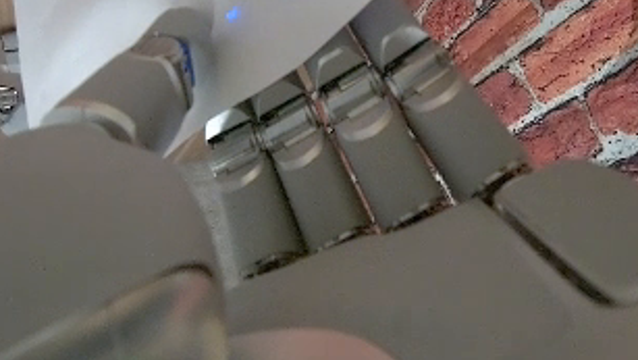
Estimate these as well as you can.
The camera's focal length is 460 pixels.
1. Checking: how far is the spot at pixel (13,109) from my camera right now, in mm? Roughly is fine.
451
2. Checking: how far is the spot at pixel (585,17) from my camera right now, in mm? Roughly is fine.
461
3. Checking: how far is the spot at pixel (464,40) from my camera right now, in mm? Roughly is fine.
577
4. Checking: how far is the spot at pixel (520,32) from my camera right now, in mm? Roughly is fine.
516
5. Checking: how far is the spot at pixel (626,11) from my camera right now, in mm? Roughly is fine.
432
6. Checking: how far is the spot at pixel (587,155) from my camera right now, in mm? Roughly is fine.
483
